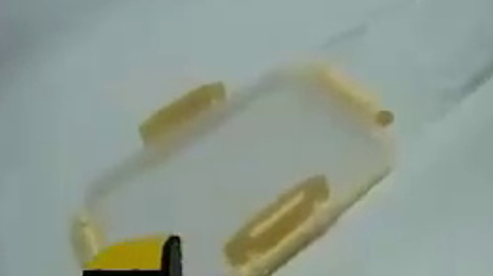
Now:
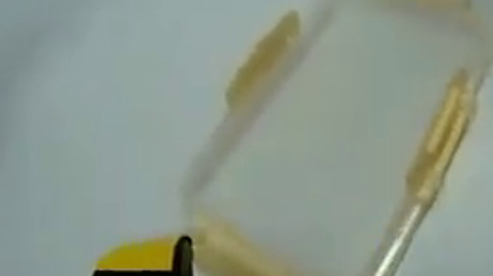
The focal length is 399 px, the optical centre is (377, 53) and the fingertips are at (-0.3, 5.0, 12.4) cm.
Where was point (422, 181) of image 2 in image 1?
[245, 259]
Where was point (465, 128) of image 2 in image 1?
[321, 230]
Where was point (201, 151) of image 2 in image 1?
[112, 168]
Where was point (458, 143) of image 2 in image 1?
[308, 241]
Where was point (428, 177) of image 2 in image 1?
[252, 258]
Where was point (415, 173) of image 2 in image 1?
[233, 249]
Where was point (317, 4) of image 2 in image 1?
[258, 79]
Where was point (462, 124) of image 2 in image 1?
[312, 226]
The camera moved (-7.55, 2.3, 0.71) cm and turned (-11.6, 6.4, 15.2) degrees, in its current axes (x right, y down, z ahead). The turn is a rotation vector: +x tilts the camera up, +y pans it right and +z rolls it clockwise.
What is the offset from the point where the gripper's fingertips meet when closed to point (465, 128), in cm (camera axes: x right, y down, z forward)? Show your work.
Same point in image 1: (321, 230)
Lens distortion: large, but it mostly cancels out here
With the camera's turn undone = (321, 230) rotated by (11.6, -6.4, -15.2) degrees = (316, 156)
Parallax in x = 316 − 465 = -149 px
Pixels from centre = 316 − 377 = -61 px
Depth = (focal length × move right − pixels from centre × move ahead) / parallax = (399 × (-7.55) − (-61) × 0.71) / (-149) = (-3012.45 − (-43.31)) / (-149) = -2969.14 / (-149) = 19.9 cm
Right of the camera ≈ 4.5 cm
Down from the camera ≈ 3.9 cm
From the fingertips = (right, down, depth) − fingertips = (4.5, 3.9, 19.9) − (-0.3, 5.0, 12.4) = (4.8, -1.1, 7.5) cm
If I closed now, would that point be between the fingertips? no
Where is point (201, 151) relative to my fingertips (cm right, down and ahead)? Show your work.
Same point in image 1: (112, 168)
Lens distortion: too large to triangulate
Estimated depth ≈ 19.8 cm
Right of the camera ≈ -9.6 cm
Down from the camera ≈ 5.3 cm
From the fingertips = (right, down, depth) − fingertips = (-9.6, 5.3, 19.8) − (-0.3, 5.0, 12.4) = (-9.3, 0.3, 7.4) cm
If I closed now, would that point be between the fingertips? no
